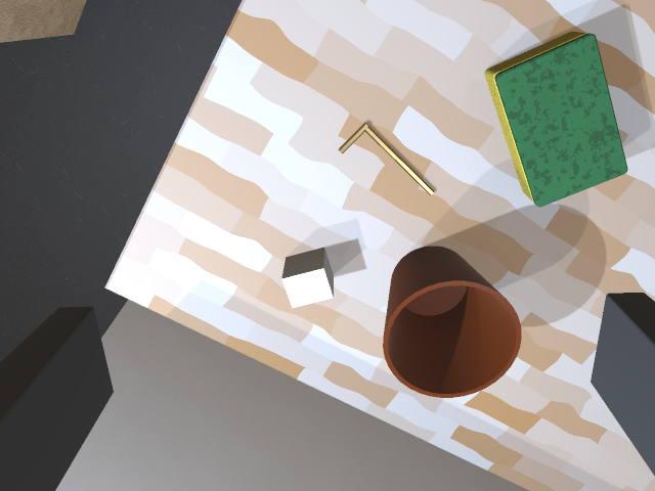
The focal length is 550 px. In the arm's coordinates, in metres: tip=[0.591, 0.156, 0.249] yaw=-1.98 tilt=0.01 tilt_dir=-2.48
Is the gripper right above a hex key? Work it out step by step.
Hex key: at (388, 151)
Where the gripper would land: (336, 102)
Gap right in the image ≈ 0.033 m
Gap up in the image ≈ -0.033 m
Image right, in the arm's axes = (cos(yaw), sin(yaw)) = (cos(-1.98), sin(-1.98)) = (-0.398, -0.917)
Image up, in the arm's axes = (-sin(yaw), cos(yaw)) = (0.917, -0.398)
Move = gap right × image right + gap up × image up = 0.033 × (-0.398, -0.917) + (-0.033) × (0.917, -0.398) = (-0.043, -0.017) m
Goal = tip + move = (0.591, 0.156) + (-0.043, -0.017) = (0.548, 0.139) m
Length of the move = √((-0.043)² + (-0.017)²) = 0.046 m
Lined up (within 0.02 m)? 0.046 ≥ 0.02, so no
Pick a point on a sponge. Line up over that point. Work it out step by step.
Sponge: at (558, 118)
Where the gripper would land: (336, 102)
Gap right in the image ≈ 0.131 m
Gap up in the image ≈ -0.010 m
Image right, in the arm's axes = (cos(yaw), sin(yaw)) = (cos(-1.98), sin(-1.98)) = (-0.398, -0.917)
Image up, in the arm's axes = (-sin(yaw), cos(yaw)) = (0.917, -0.398)
Move = gap right × image right + gap up × image up = 0.131 × (-0.398, -0.917) + (-0.010) × (0.917, -0.398) = (-0.061, -0.116) m
Goal = tip + move = (0.591, 0.156) + (-0.061, -0.116) = (0.530, 0.040) m
Length of the move = √((-0.061)² + (-0.116)²) = 0.131 m
Already lined up (within 0.02 m)? 0.131 ≥ 0.02, so no
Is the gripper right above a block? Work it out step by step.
Block: at (308, 277)
Where the gripper would land: (336, 102)
Gap right in the image ≈ -0.022 m
Gap up in the image ≈ -0.107 m
Image right, in the arm's axes = (cos(yaw), sin(yaw)) = (cos(-1.98), sin(-1.98)) = (-0.398, -0.917)
Image up, in the arm's axes = (-sin(yaw), cos(yaw)) = (0.917, -0.398)
Move = gap right × image right + gap up × image up = -0.022 × (-0.398, -0.917) + (-0.107) × (0.917, -0.398) = (-0.089, 0.063) m
Goal = tip + move = (0.591, 0.156) + (-0.089, 0.063) = (0.502, 0.219) m
Length of the move = √((-0.089)² + 0.063²) = 0.109 m
Lined up (within 0.02 m)? 0.109 ≥ 0.02, so no
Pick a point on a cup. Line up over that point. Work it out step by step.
Cup: at (447, 325)
Where the gripper would land: (336, 102)
Gap right in the image ≈ 0.074 m
Gap up in the image ≈ -0.158 m
Image right, in the arm's axes = (cos(yaw), sin(yaw)) = (cos(-1.98), sin(-1.98)) = (-0.398, -0.917)
Image up, in the arm's axes = (-sin(yaw), cos(yaw)) = (0.917, -0.398)
Move = gap right × image right + gap up × image up = 0.074 × (-0.398, -0.917) + (-0.158) × (0.917, -0.398) = (-0.174, -0.005) m
Goal = tip + move = (0.591, 0.156) + (-0.174, -0.005) = (0.417, 0.151) m
Length of the move = √((-0.174)² + (-0.005)²) = 0.174 m
Already lined up (within 0.02 m)? 0.174 ≥ 0.02, so no
